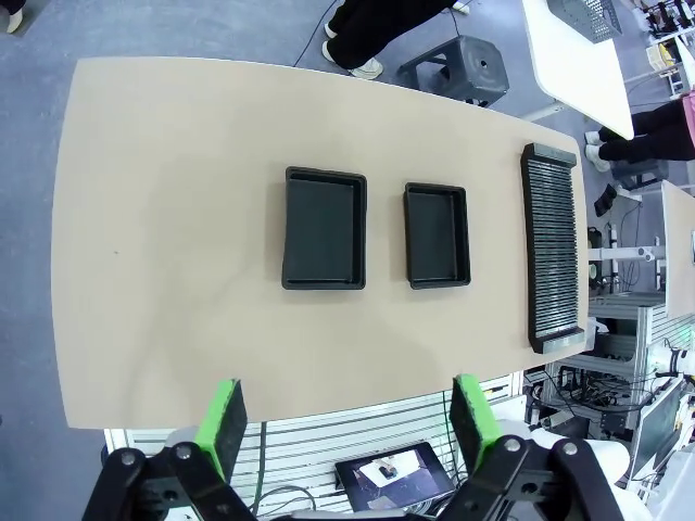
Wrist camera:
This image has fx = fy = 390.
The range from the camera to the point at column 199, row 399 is 56 centimeters.
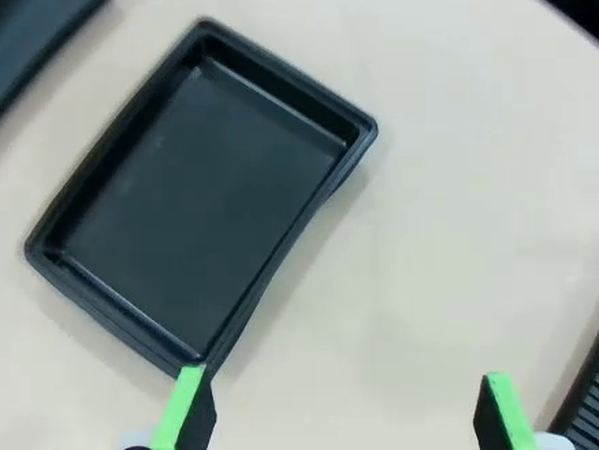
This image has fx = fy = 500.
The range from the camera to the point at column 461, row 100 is 32 centimeters.
